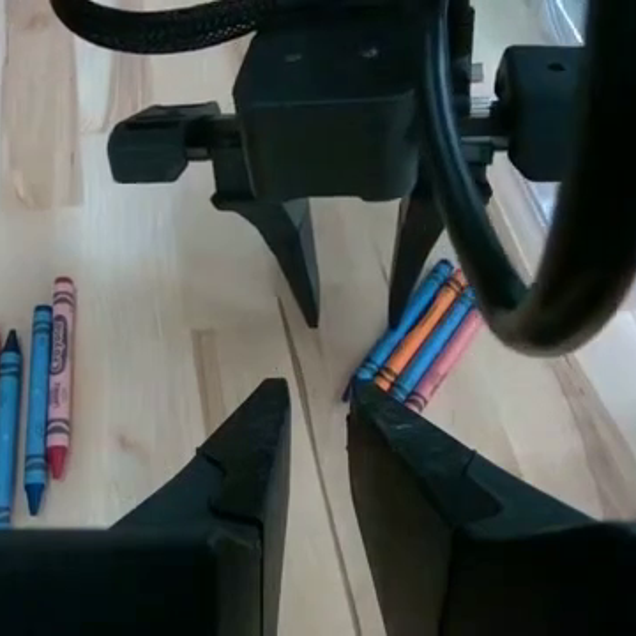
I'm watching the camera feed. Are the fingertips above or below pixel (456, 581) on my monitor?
above
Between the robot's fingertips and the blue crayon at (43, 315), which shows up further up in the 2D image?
the blue crayon at (43, 315)
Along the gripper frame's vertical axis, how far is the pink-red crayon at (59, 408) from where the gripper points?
down by 7 centimeters
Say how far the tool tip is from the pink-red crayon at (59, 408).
17 centimeters
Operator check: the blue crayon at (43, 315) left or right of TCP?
left
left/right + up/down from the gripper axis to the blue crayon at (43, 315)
left by 12 centimeters, down by 4 centimeters
